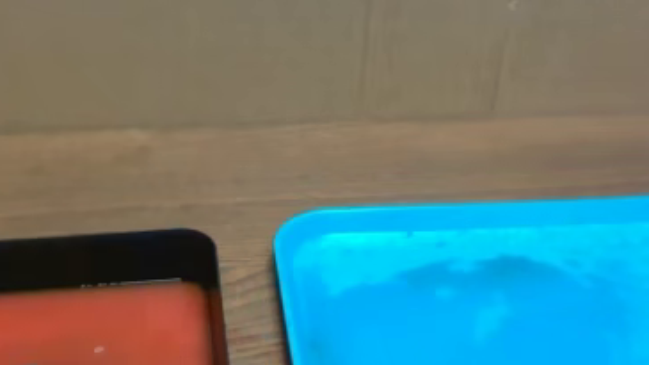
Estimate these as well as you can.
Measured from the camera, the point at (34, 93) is 22 inches away.
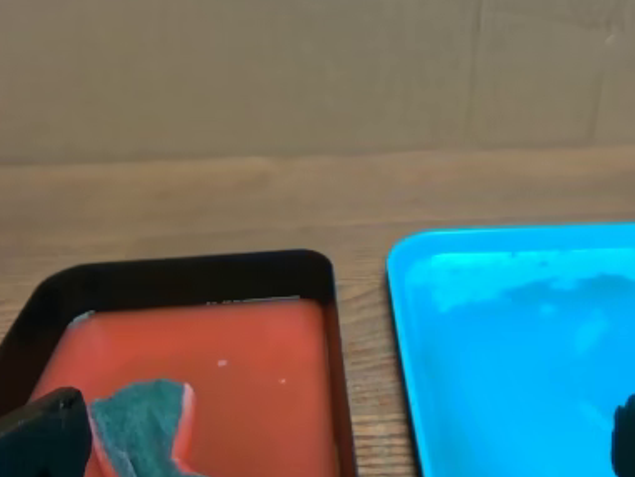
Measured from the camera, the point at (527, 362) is 13 inches away.
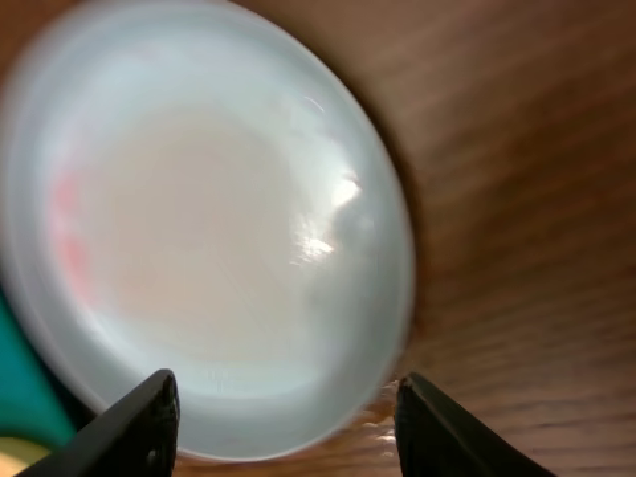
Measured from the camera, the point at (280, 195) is 6 inches away.
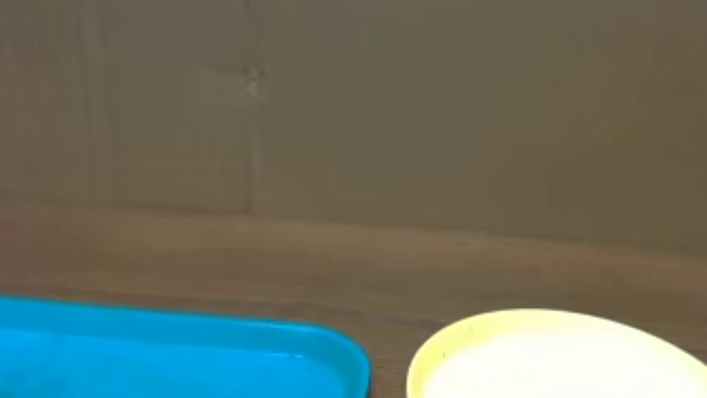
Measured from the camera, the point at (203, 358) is 17 inches away.
